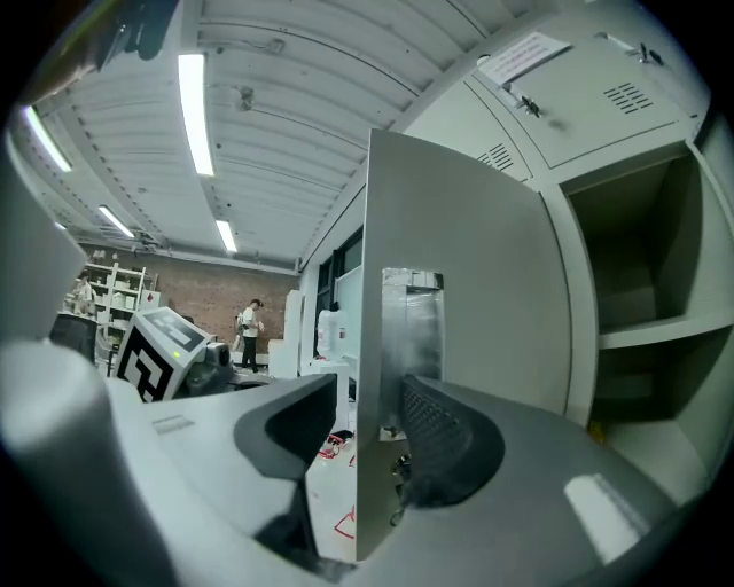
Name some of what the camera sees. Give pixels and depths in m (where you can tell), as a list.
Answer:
- door (459, 265): 0.106 m
- person (247, 334)

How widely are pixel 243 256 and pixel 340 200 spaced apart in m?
3.257

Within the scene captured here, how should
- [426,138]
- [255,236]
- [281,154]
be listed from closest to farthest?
[426,138] < [281,154] < [255,236]

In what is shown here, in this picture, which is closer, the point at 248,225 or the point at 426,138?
the point at 426,138

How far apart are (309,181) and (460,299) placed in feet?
7.847

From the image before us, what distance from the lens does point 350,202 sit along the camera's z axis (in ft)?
6.520

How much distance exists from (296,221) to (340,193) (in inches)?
42.54

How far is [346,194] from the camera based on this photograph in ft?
6.642

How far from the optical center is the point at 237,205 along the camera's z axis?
2.139 metres

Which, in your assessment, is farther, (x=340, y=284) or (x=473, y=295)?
(x=340, y=284)

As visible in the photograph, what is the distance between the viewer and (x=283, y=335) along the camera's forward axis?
4.116 meters

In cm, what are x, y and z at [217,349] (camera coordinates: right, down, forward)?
(-14.8, 5.7, 13.0)

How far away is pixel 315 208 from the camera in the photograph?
7.936 ft

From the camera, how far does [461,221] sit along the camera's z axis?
111 millimetres

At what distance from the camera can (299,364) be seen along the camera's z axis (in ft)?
11.091

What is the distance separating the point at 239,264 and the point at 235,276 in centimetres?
34.7

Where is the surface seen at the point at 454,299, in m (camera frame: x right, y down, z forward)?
(0.054, 0.006, 0.103)

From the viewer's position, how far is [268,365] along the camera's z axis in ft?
9.861
